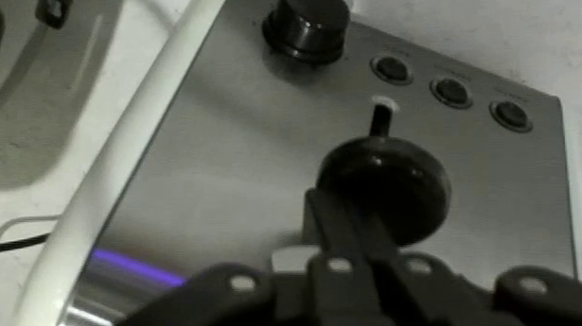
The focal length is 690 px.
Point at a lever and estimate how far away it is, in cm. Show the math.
Location: (400, 178)
Edges: (351, 140), (443, 223)
Size in the image = √((443 - 351)² + (223 - 140)²) = 124 px
Actual size ≈ 2.9 cm
Depth = focal length · actual size / size in the image = 690 · 2.9 / 124 = 16.1 cm
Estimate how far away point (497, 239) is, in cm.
20.3
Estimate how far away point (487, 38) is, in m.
0.279
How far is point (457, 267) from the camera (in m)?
0.193
